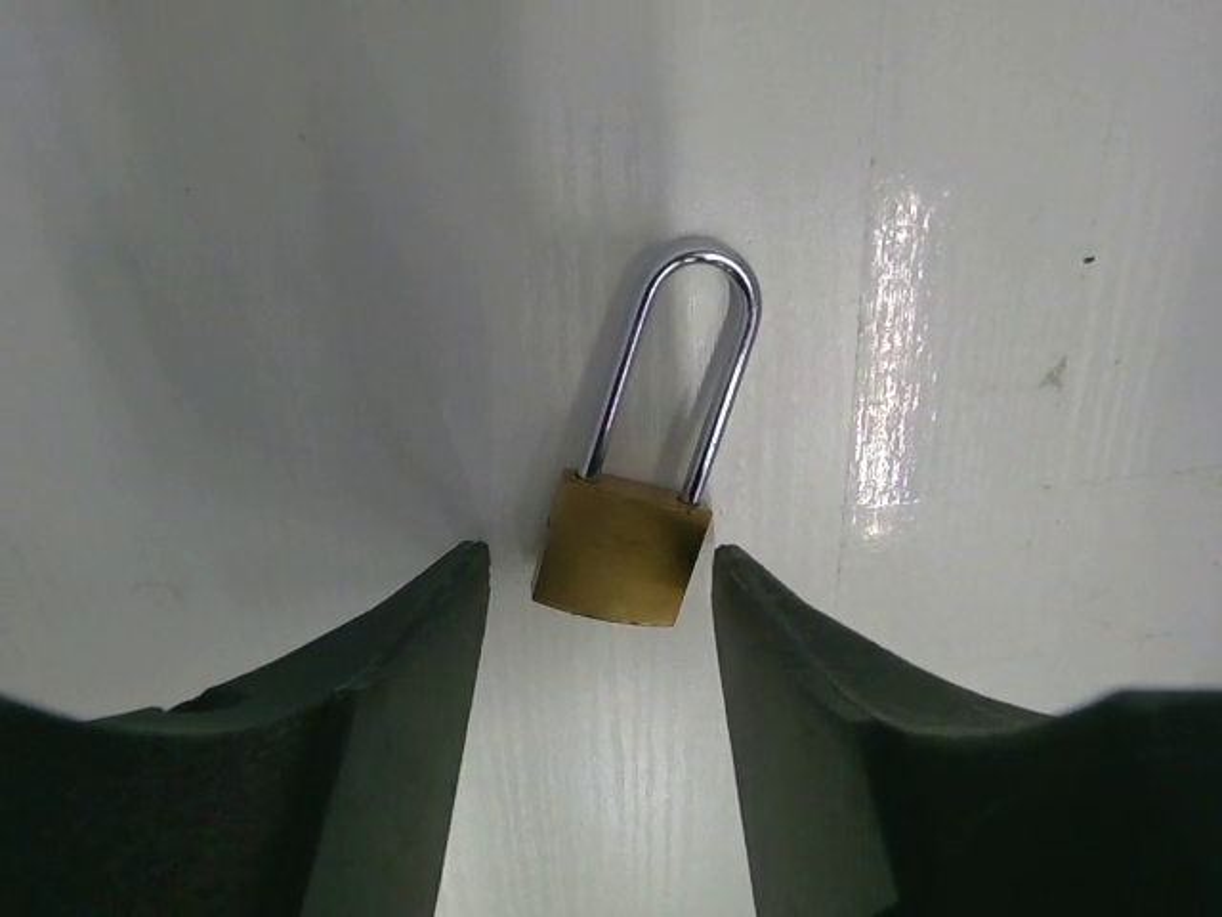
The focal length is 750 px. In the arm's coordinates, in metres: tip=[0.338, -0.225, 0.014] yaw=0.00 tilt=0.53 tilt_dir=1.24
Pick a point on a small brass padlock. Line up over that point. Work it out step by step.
Small brass padlock: at (625, 539)
Where the gripper would land: (596, 561)
Offset right in the picture ~ 0.005 m
Offset up in the picture ~ 0.007 m
Picture right, in the arm's axes = (cos(yaw), sin(yaw)) = (cos(0.00), sin(0.00)) = (1.000, 0.000)
Picture up, in the arm's axes = (-sin(yaw), cos(yaw)) = (0.000, 1.000)
Move = offset right * picture right + offset up * picture up = 0.005 * (1.000, 0.000) + 0.007 * (0.000, 1.000) = (0.005, 0.007) m
New position = tip + move = (0.338, -0.225) + (0.005, 0.007) = (0.343, -0.218) m
Distance to move = sqrt(0.005**2 + 0.007**2) = 0.009 m
Already lined up (within 0.02 m)? 0.009 < 0.02, so yes
